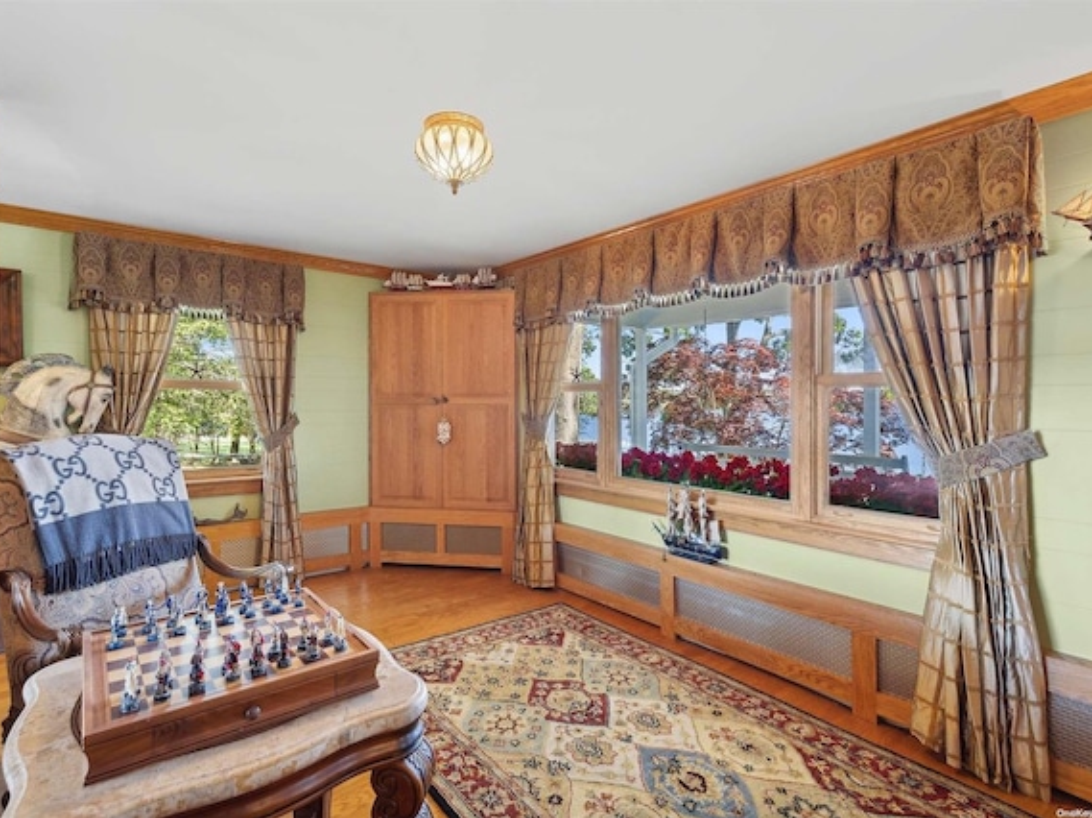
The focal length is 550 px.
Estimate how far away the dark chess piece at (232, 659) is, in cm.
130.6
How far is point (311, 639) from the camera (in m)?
1.400
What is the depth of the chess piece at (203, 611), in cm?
157.5
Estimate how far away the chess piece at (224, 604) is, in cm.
162.5
